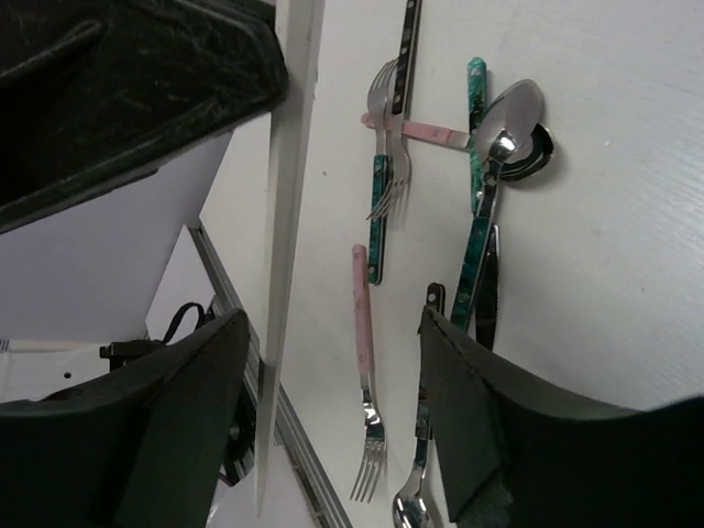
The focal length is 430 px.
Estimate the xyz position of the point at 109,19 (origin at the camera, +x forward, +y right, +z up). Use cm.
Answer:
(7.7, -4.4, 4.5)

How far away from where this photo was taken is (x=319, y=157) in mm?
474

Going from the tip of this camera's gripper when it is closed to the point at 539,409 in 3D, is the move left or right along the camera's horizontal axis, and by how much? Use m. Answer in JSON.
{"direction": "right", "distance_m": 0.035}

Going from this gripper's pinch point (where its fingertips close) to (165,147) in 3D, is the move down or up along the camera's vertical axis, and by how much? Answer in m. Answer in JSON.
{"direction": "up", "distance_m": 0.041}

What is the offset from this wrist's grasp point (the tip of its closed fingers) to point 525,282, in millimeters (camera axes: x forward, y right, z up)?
(135, 121, 9)

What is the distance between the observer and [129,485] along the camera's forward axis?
0.234ft

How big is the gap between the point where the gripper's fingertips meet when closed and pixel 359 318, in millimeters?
235

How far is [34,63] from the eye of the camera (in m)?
0.081

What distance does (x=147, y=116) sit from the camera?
0.270ft

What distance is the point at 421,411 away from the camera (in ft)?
1.042

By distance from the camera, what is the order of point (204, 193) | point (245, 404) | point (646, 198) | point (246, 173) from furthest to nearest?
point (204, 193), point (246, 173), point (245, 404), point (646, 198)

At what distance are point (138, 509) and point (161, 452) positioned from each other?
10 mm

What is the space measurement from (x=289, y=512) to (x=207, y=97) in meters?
0.439

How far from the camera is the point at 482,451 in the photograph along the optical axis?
8.2cm

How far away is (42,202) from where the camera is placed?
0.091 meters

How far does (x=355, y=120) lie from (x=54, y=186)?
378 millimetres

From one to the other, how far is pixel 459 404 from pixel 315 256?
1.205 feet

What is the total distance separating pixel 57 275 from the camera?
2.251 ft

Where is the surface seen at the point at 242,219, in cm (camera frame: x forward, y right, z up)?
(59.2, -15.1, 7.0)

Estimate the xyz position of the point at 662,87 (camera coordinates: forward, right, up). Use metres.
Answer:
(0.239, 0.174, 0.103)

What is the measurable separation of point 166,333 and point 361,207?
1.377 feet

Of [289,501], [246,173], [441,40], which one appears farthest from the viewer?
[246,173]

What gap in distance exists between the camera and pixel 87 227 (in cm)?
66.5

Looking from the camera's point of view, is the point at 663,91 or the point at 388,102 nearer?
the point at 663,91

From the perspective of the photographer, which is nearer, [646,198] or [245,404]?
[646,198]

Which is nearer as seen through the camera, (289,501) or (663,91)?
(663,91)

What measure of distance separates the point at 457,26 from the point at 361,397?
325mm
